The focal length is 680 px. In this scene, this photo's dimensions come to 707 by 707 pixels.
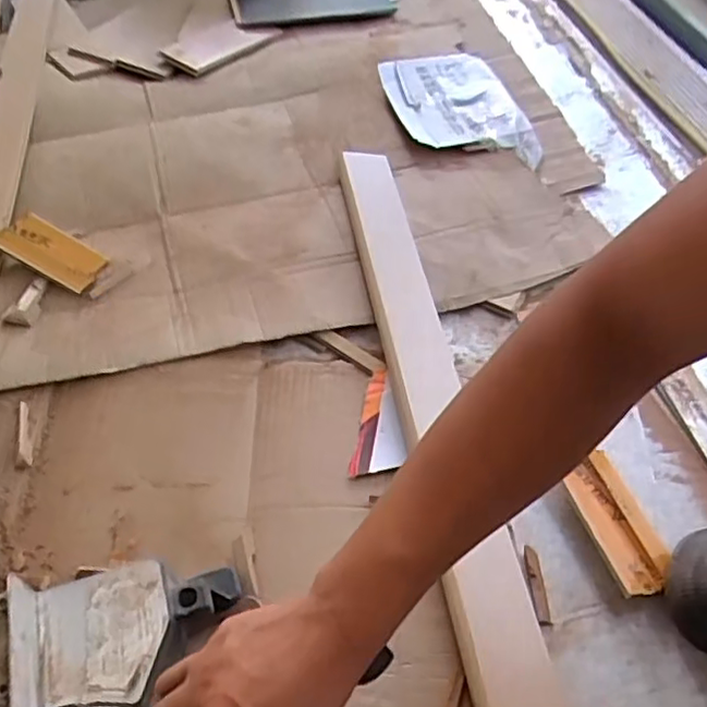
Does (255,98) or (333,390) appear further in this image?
(255,98)

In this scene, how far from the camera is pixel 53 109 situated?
967mm

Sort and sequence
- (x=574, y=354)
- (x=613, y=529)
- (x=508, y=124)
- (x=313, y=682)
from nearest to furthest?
(x=574, y=354), (x=313, y=682), (x=613, y=529), (x=508, y=124)

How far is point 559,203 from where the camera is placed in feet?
2.78

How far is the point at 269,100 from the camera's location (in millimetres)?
1005

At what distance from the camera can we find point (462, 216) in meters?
0.84

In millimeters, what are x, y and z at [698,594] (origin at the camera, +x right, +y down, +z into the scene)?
(277, 193, 532)

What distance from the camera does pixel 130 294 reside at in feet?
2.54

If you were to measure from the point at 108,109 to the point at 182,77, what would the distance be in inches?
4.68

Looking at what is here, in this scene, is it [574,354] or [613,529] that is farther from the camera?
[613,529]

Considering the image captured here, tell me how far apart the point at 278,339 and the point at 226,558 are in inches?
9.68

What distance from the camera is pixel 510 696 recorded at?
509mm

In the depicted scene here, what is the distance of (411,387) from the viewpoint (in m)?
0.68

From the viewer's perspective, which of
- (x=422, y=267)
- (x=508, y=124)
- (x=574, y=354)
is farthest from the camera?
(x=508, y=124)

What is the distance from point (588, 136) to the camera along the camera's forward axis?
91.1cm

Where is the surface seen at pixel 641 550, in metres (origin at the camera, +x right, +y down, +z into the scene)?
(0.253, 0.173, 0.586)

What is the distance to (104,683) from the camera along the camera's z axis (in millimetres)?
469

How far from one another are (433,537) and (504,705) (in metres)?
0.21

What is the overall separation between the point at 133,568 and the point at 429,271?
1.512 ft

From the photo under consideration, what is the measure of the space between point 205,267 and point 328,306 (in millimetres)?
159

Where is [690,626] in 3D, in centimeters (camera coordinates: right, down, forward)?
(27.6, 22.5, 54.3)

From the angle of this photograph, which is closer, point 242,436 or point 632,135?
point 242,436

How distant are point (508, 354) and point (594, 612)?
32.4 centimetres
